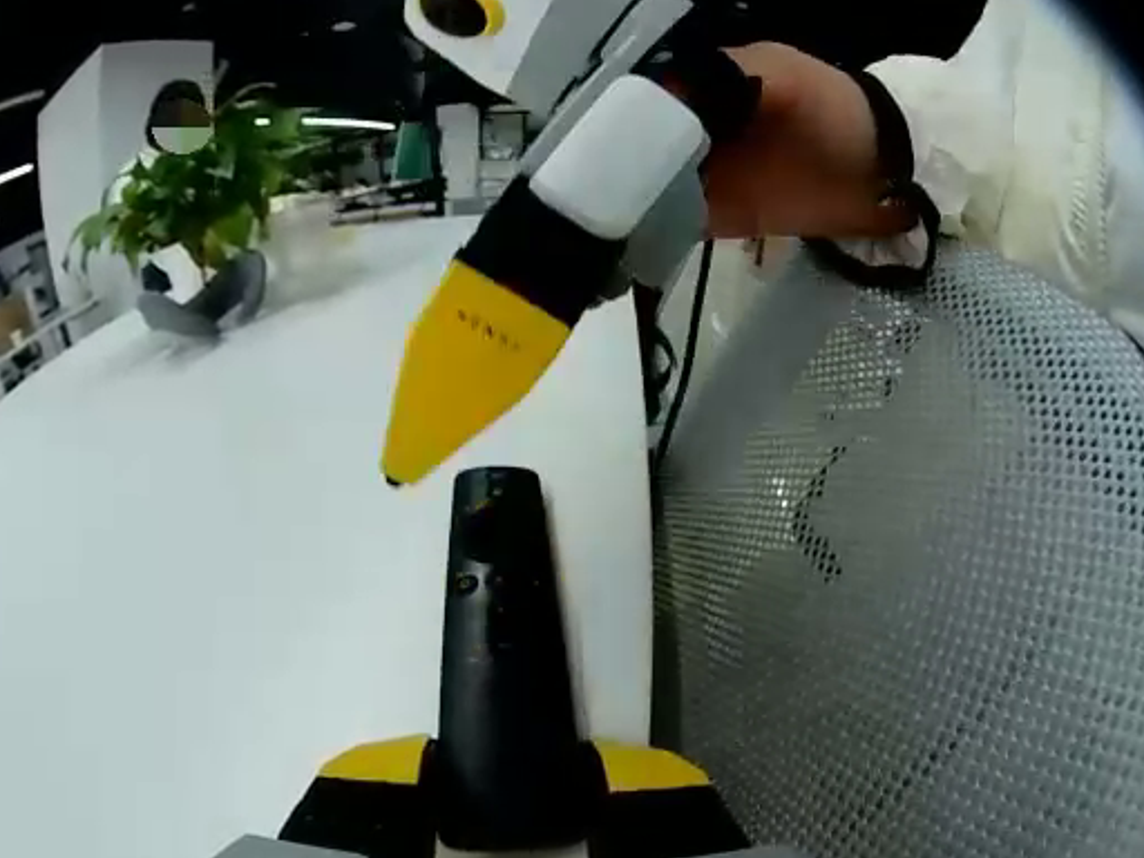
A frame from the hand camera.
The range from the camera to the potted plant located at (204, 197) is 38.6 centimetres.
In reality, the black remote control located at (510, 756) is 3.5 centimetres wide.
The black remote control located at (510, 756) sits 10.2 centimetres from the camera.
